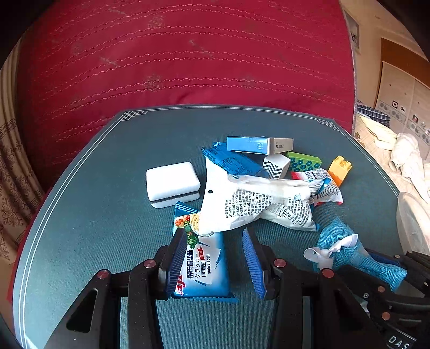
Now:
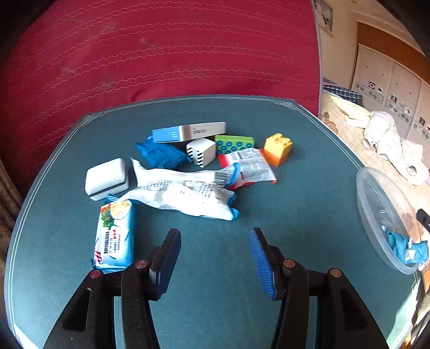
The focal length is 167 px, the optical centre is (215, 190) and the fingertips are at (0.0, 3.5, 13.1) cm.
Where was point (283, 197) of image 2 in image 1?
[348, 218]
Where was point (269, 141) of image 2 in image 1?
[334, 163]
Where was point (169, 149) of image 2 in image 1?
[245, 160]
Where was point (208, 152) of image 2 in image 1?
[285, 168]
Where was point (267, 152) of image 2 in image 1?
[332, 174]
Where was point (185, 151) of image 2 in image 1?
[261, 164]
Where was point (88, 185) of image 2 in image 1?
[151, 189]
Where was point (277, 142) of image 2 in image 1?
[341, 165]
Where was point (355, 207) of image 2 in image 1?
[396, 230]
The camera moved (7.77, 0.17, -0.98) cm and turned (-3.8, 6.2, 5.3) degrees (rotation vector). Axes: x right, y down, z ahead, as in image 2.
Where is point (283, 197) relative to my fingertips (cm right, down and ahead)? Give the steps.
In image 1: (348, 218)
Lens distortion: too large to triangulate
Depth ≈ 20.9 cm
Right of the camera ≈ 9.0 cm
Down from the camera ≈ 1.0 cm
Offset = (right, down, depth) − fingertips = (9.0, 1.0, 20.9) − (0.0, 3.5, 13.1) = (9.0, -2.5, 7.8) cm
Between the fingers? no
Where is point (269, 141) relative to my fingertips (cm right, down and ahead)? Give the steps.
In image 1: (334, 163)
Lens distortion: too large to triangulate
Depth ≈ 23.2 cm
Right of the camera ≈ 8.0 cm
Down from the camera ≈ -7.3 cm
Offset = (right, down, depth) − fingertips = (8.0, -7.3, 23.2) − (0.0, 3.5, 13.1) = (8.0, -10.8, 10.1) cm
Between the fingers? no
